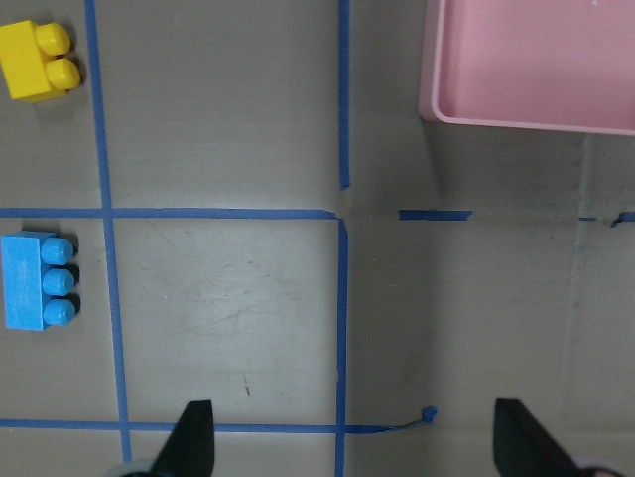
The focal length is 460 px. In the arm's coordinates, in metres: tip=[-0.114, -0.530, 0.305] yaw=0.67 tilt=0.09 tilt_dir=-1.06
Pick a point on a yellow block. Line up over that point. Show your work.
Yellow block: pixel (36, 75)
Where the gripper would land: (336, 236)
Offset right in the picture: about -0.275 m
Offset up in the picture: about 0.159 m
Picture right, in the arm's axes = (cos(yaw), sin(yaw)) = (cos(0.67), sin(0.67)) = (0.784, 0.621)
Picture up, in the arm's axes = (-sin(yaw), cos(yaw)) = (-0.621, 0.784)
Move = offset right * picture right + offset up * picture up = -0.275 * (0.784, 0.621) + 0.159 * (-0.621, 0.784) = (-0.314, -0.046) m
Target = tip + move = (-0.114, -0.530) + (-0.314, -0.046) = (-0.428, -0.576) m
Distance to move = sqrt((-0.314)^2 + (-0.046)^2) = 0.317 m
Lined up before moving (within 0.02 m)? 0.317 >= 0.02, so no
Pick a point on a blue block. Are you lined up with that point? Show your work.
Blue block: pixel (34, 255)
Where the gripper would land: (336, 236)
Offset right in the picture: about -0.298 m
Offset up in the picture: about -0.010 m
Picture right, in the arm's axes = (cos(yaw), sin(yaw)) = (cos(0.67), sin(0.67)) = (0.784, 0.621)
Picture up, in the arm's axes = (-sin(yaw), cos(yaw)) = (-0.621, 0.784)
Move = offset right * picture right + offset up * picture up = -0.298 * (0.784, 0.621) + (-0.010) * (-0.621, 0.784) = (-0.227, -0.193) m
Target = tip + move = (-0.114, -0.530) + (-0.227, -0.193) = (-0.341, -0.723) m
Distance to move = sqrt((-0.227)^2 + (-0.193)^2) = 0.298 m
Lined up (within 0.02 m)? 0.298 >= 0.02, so no
